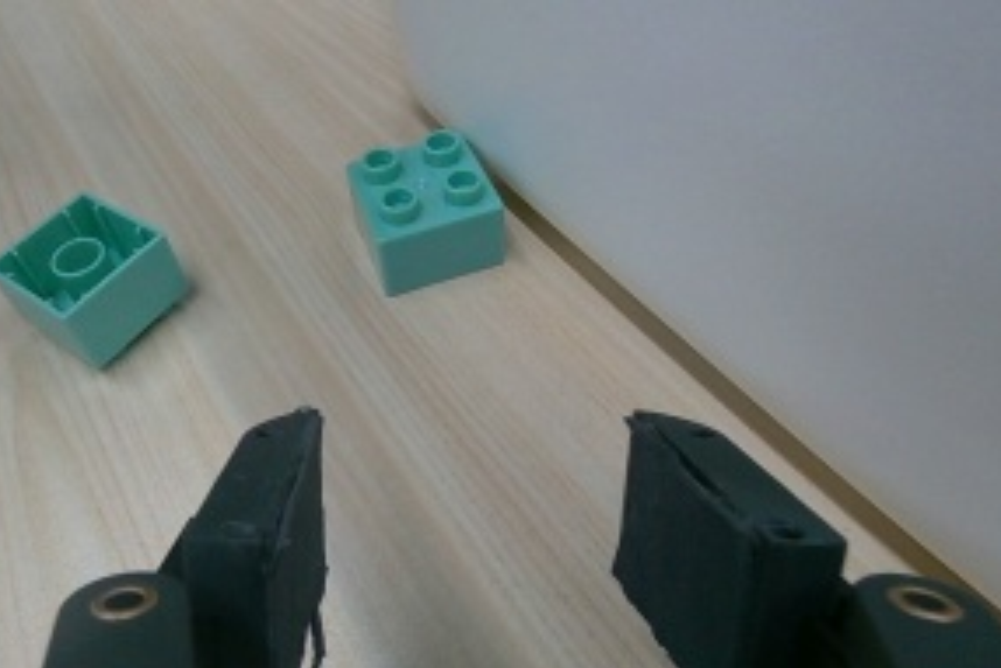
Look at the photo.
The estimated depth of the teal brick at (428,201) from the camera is 7.2 inches.
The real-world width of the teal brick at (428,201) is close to 1.3 inches.
